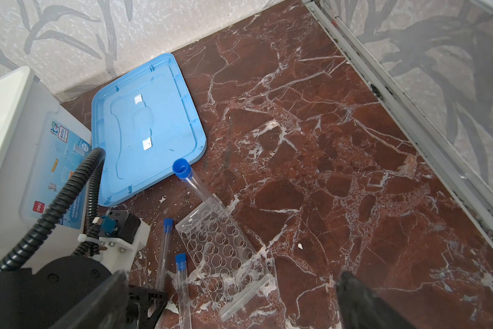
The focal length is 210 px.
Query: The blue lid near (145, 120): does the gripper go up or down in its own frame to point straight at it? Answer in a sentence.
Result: It's down.
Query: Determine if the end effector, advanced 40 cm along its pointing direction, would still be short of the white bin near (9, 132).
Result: no
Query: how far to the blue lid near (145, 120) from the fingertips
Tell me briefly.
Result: My estimate: 44.8 cm.
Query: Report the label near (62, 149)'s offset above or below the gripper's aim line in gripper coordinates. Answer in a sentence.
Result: Move 7.3 cm down.
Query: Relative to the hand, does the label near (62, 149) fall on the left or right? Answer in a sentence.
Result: I'd say left.
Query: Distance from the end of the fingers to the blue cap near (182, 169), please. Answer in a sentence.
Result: I estimate 12.3 cm.
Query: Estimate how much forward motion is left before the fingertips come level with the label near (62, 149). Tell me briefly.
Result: Still 30.6 cm.
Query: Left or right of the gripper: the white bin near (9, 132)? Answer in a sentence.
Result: Pretty sure it's left.
